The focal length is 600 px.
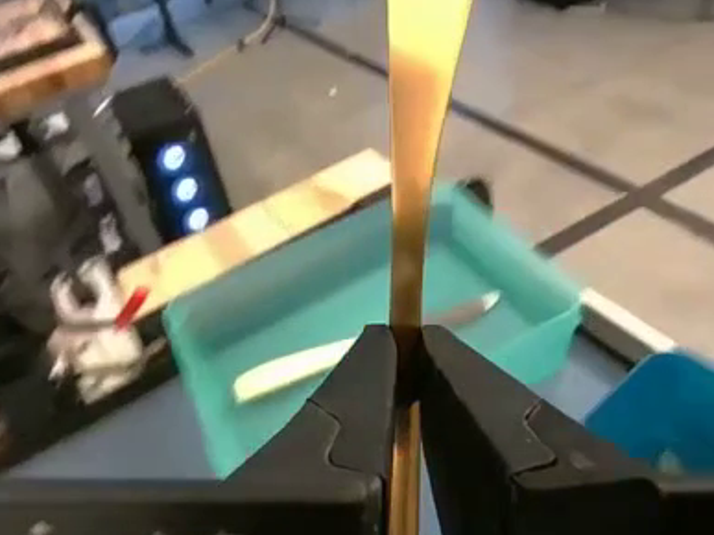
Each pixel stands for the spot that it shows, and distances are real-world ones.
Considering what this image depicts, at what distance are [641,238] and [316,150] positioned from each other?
1357mm

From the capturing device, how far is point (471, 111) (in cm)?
254.2

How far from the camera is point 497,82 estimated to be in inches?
105.79

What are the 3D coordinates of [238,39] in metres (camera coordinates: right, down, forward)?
(-0.768, -1.485, 3.873)

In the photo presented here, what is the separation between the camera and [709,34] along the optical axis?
2626mm

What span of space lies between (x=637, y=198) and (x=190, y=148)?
1409 mm

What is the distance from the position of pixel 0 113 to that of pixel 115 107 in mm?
713

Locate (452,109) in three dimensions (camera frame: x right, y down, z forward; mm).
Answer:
(416, -684, 2587)

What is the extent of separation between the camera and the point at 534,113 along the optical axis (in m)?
2.418

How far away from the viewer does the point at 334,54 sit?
3356mm

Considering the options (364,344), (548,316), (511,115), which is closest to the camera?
(364,344)

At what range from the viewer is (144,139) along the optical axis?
1.787m

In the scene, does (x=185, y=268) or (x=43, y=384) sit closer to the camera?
(x=43, y=384)

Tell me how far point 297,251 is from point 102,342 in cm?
18.2

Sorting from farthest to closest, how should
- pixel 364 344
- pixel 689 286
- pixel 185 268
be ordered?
pixel 689 286 > pixel 185 268 > pixel 364 344

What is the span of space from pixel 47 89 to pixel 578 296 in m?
1.254

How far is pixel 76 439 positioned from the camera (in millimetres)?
459

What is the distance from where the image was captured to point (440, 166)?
89.01 inches

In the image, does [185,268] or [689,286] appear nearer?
[185,268]

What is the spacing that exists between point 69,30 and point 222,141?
1433 mm

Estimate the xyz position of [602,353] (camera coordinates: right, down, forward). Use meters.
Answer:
(0.174, 0.061, 0.424)

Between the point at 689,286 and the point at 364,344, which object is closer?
the point at 364,344

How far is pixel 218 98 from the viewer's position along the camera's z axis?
323.2 centimetres
